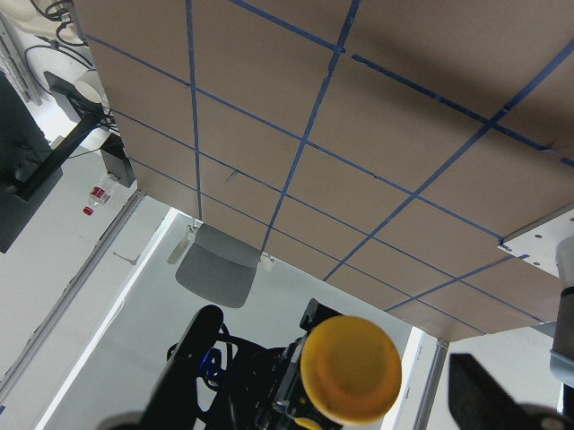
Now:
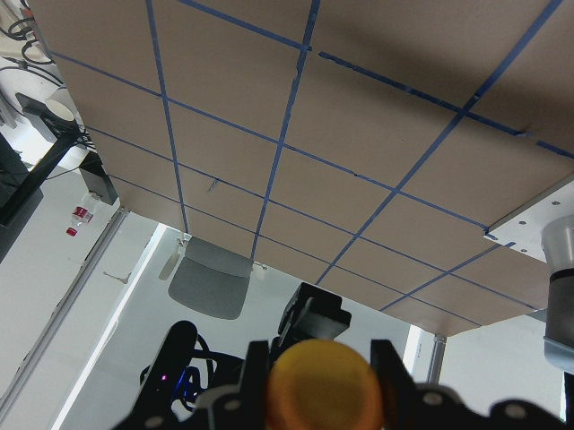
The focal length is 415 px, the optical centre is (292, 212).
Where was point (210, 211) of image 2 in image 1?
[226, 201]
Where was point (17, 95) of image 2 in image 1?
[45, 73]
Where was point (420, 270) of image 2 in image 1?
[429, 275]
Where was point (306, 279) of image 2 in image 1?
[314, 274]
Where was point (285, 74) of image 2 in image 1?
[316, 74]
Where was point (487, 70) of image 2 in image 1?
[518, 85]
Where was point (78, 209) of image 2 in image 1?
[96, 189]
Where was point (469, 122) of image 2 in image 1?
[495, 133]
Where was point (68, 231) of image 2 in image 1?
[85, 210]
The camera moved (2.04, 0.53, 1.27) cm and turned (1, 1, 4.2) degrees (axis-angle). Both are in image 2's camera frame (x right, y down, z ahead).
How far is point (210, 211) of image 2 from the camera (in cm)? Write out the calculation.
Match in image 1: (226, 201)
Lens distortion: small
With the camera's turn undone = (226, 201) rotated by (-1, -1, -4.2) degrees = (218, 213)
Disparity in x = 218 - 210 = 8 px, too small to triangulate
Depth ≈ 118.6 cm
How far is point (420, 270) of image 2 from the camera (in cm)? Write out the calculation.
Match in image 1: (429, 275)
Lens distortion: small
With the camera's turn undone = (429, 275) rotated by (-1, -1, -4.2) degrees = (426, 272)
Disparity in x = 426 - 420 = 6 px, too small to triangulate
Depth ≈ 105.8 cm
